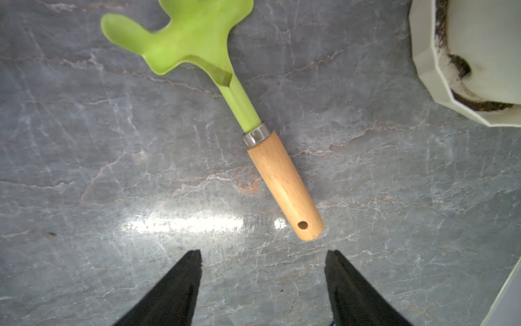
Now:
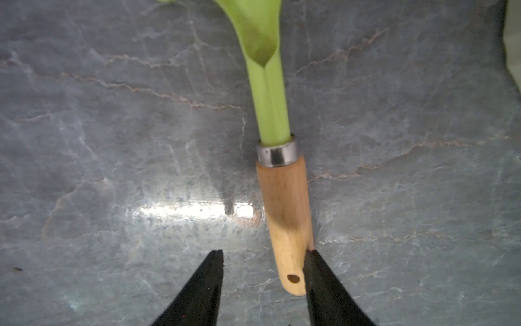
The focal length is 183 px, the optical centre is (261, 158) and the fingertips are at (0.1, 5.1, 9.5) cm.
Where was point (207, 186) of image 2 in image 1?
[220, 158]
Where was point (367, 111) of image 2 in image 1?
[333, 103]
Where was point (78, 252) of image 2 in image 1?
[108, 217]
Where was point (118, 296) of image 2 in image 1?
[135, 261]
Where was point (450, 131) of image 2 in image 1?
[390, 119]
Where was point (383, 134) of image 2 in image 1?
[345, 120]
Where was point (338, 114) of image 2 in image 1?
[314, 105]
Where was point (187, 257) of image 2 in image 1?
[199, 221]
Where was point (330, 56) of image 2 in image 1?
[307, 66]
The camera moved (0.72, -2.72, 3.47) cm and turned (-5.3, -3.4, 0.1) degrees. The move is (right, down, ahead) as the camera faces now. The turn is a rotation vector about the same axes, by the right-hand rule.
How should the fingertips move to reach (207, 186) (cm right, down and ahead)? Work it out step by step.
Same point in image 1: (220, 158)
Lens distortion: small
With the camera's turn undone = (220, 158) rotated by (5.3, 3.4, -0.1) degrees = (231, 141)
Parallax in y = 141 - 186 = -45 px
Pixels from centre = 141 - 158 = -17 px
Depth = (focal length * move down - pixels from centre * move ahead) / parallax = (183 * (-2.72) - (-17) * 3.47) / (-45) = (-497.76 - (-58.99)) / (-45) = -438.77 / (-45) = 9.8 cm
Right of the camera = (x - centre x) * depth / focal length = (207 - 261) * 9.8 / 183 = -2.9 cm
Down from the camera = (y - centre y) * depth / focal length = (186 - 158) * 9.8 / 183 = 1.5 cm
Offset = (right, down, depth) - fingertips = (-2.9, 1.5, 9.8) - (0.1, 5.1, 9.5) = (-3.0, -3.6, 0.3) cm
Between the fingers? no
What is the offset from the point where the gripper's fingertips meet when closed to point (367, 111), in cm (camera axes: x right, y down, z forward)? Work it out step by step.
Same point in image 1: (333, 103)
Lens distortion: small, but non-square pixels can throw off triangulation
Depth by eye ~ 8.9 cm
Right of the camera = (x - centre x) * depth / focal length = (367 - 261) * 8.9 / 183 = 5.2 cm
Down from the camera = (y - centre y) * depth / focal length = (111 - 158) * 8.9 / 183 = -2.3 cm
Offset = (right, down, depth) - fingertips = (5.2, -2.3, 8.9) - (0.1, 5.1, 9.5) = (5.1, -7.4, -0.6) cm
Between the fingers? no
